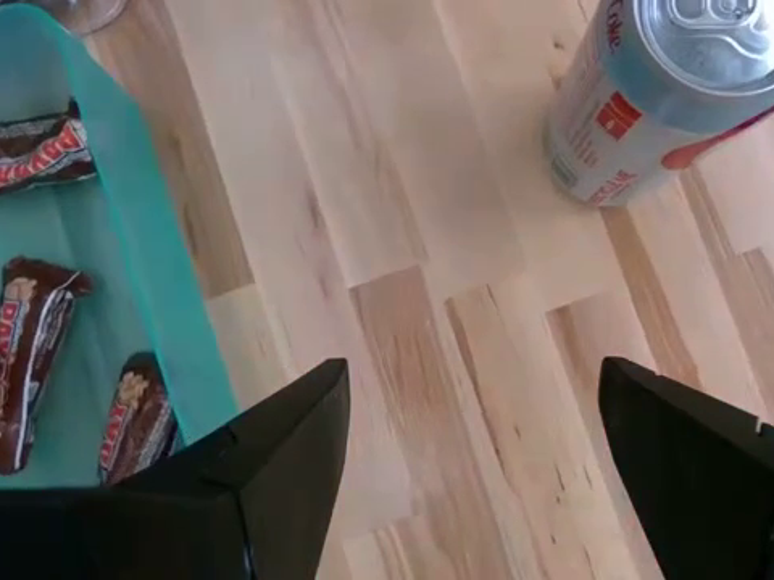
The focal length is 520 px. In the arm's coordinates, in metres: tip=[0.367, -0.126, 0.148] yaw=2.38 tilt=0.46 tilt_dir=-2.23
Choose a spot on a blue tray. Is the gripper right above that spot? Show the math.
Blue tray: pixel (0, 66)
Where the gripper would land: (469, 358)
Offset right in the picture ≈ -0.215 m
Offset up in the picture ≈ 0.133 m
Picture right, in the arm's axes = (cos(yaw), sin(yaw)) = (cos(2.38), sin(2.38)) = (-0.724, 0.690)
Picture up, in the arm's axes = (-sin(yaw), cos(yaw)) = (-0.690, -0.724)
Move = offset right * picture right + offset up * picture up = -0.215 * (-0.724, 0.690) + 0.133 * (-0.690, -0.724) = (0.064, -0.245) m
New position = tip + move = (0.367, -0.126) + (0.064, -0.245) = (0.431, -0.371) m
Distance to move = sqrt(0.064^2 + (-0.245)^2) = 0.253 m
Lined up (within 0.02 m)? 0.253 >= 0.02, so no
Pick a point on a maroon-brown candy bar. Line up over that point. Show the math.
Maroon-brown candy bar: pixel (5, 158)
Where the gripper would land: (469, 358)
Offset right in the picture ≈ -0.227 m
Offset up in the picture ≈ 0.096 m
Picture right, in the arm's axes = (cos(yaw), sin(yaw)) = (cos(2.38), sin(2.38)) = (-0.724, 0.690)
Picture up, in the arm's axes = (-sin(yaw), cos(yaw)) = (-0.690, -0.724)
Move = offset right * picture right + offset up * picture up = -0.227 * (-0.724, 0.690) + 0.096 * (-0.690, -0.724) = (0.098, -0.226) m
New position = tip + move = (0.367, -0.126) + (0.098, -0.226) = (0.465, -0.352) m
Distance to move = sqrt(0.098^2 + (-0.226)^2) = 0.246 m
Lined up already (within 0.02 m)? 0.246 >= 0.02, so no
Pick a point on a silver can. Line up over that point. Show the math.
Silver can: pixel (689, 65)
Where the gripper would land: (469, 358)
Offset right in the picture ≈ 0.059 m
Offset up in the picture ≈ 0.085 m
Picture right, in the arm's axes = (cos(yaw), sin(yaw)) = (cos(2.38), sin(2.38)) = (-0.724, 0.690)
Picture up, in the arm's axes = (-sin(yaw), cos(yaw)) = (-0.690, -0.724)
Move = offset right * picture right + offset up * picture up = 0.059 * (-0.724, 0.690) + 0.085 * (-0.690, -0.724) = (-0.101, -0.021) m
New position = tip + move = (0.367, -0.126) + (-0.101, -0.021) = (0.266, -0.147) m
Distance to move = sqrt((-0.101)^2 + (-0.021)^2) = 0.103 m
Lined up already (within 0.02 m)? 0.103 >= 0.02, so no
